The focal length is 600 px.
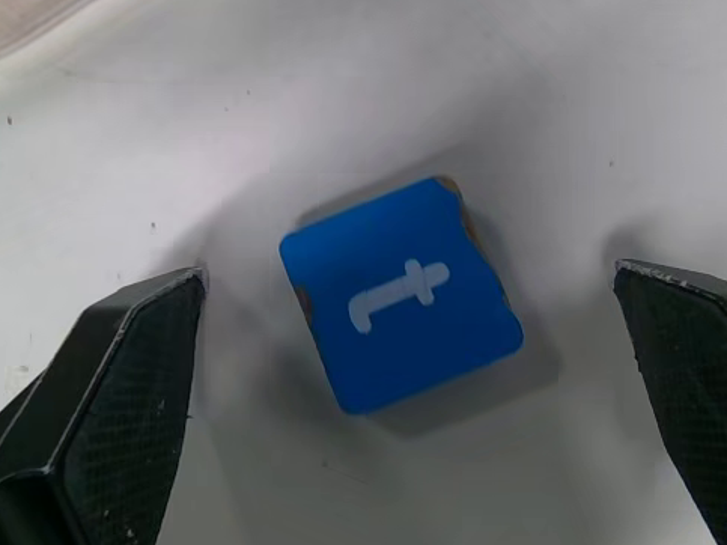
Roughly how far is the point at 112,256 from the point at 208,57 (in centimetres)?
4.3

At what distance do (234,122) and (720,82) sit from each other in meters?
0.100

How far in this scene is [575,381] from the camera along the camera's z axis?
0.107 m

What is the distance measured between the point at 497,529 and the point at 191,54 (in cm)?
10.4

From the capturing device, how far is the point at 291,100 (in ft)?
0.382

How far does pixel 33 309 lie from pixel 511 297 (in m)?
0.089

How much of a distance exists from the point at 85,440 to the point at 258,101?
7.5 cm

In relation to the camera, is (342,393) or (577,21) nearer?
(342,393)

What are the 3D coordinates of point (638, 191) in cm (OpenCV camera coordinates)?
(5.4, -1.6, 11.6)

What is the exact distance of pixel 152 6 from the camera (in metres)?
0.114

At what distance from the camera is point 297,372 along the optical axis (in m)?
0.108

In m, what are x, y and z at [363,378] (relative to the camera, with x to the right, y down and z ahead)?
(0.000, 0.016, 0.093)

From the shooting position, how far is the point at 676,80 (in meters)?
0.120

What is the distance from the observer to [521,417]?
106 millimetres

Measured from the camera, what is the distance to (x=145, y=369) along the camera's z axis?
7.5 centimetres

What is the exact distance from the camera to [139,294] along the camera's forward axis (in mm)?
83

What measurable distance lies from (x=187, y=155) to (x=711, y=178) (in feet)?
0.339

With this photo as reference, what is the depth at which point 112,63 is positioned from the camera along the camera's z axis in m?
0.113

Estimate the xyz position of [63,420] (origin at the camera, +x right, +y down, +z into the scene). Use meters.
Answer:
(-0.031, 0.015, 0.061)
